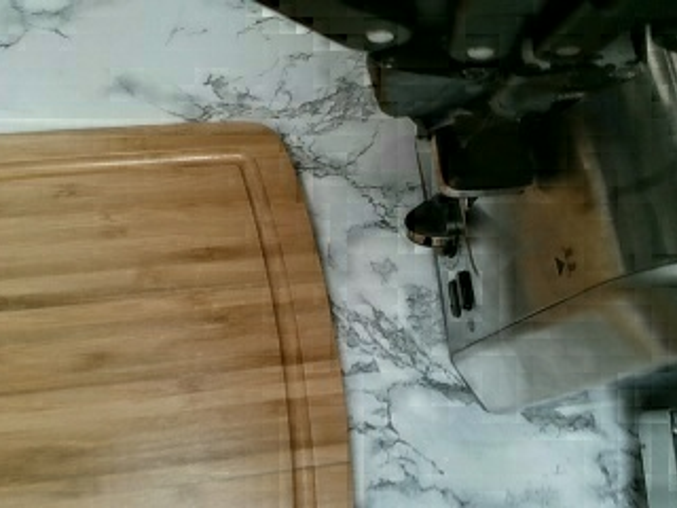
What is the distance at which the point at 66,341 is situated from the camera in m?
0.287

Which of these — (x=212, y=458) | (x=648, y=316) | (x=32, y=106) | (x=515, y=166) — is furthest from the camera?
(x=32, y=106)

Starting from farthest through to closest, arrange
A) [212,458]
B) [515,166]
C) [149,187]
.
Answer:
1. [149,187]
2. [212,458]
3. [515,166]

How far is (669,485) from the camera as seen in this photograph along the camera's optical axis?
0.860 feet

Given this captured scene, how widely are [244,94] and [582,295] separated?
22.7cm

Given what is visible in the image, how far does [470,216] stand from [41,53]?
245 mm

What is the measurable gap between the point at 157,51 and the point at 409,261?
0.579 ft

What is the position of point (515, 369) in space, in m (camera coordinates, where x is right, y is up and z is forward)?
(0.064, -0.042, 0.239)

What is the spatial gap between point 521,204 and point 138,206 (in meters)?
0.181

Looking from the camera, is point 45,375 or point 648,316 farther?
point 45,375

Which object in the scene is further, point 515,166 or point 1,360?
point 1,360

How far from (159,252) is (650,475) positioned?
9.17 inches

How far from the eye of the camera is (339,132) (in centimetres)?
34.9

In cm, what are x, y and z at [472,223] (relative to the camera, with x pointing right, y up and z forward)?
(5.2, 1.2, 25.5)

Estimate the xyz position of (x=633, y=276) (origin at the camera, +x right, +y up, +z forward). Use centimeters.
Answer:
(7.6, -0.6, 16.9)

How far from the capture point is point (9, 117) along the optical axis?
33.3 centimetres

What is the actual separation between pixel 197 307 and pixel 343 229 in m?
0.085

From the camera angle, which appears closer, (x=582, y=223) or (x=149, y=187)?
(x=582, y=223)

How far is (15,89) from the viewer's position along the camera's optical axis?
338mm

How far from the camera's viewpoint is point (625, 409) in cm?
32.0

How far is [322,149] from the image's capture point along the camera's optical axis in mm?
345

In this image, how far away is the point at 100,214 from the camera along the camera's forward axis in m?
0.305

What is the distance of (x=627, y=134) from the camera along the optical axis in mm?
174
